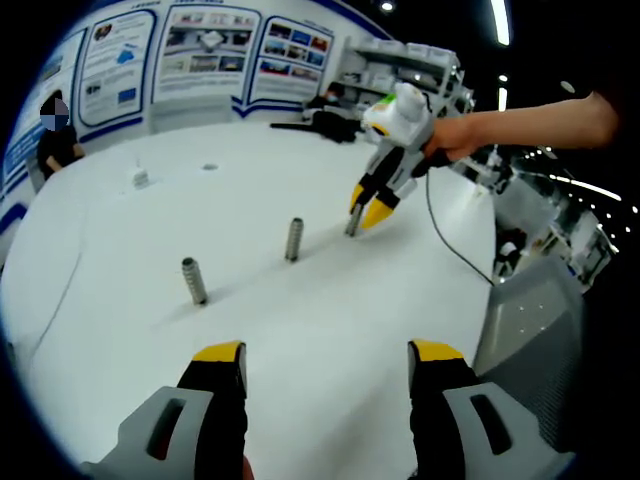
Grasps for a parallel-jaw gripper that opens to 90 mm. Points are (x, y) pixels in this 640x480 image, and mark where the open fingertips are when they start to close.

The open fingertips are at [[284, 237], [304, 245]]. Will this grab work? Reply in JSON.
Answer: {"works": true}

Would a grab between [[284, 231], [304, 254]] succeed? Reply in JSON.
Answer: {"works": true}

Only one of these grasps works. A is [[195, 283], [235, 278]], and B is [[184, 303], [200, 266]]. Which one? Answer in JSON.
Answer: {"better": "B", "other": "finger_hits_object"}

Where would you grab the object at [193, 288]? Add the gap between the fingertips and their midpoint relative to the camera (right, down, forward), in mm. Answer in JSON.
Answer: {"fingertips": [[166, 284], [225, 283]], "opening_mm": 61, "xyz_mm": [-119, 37, 168]}

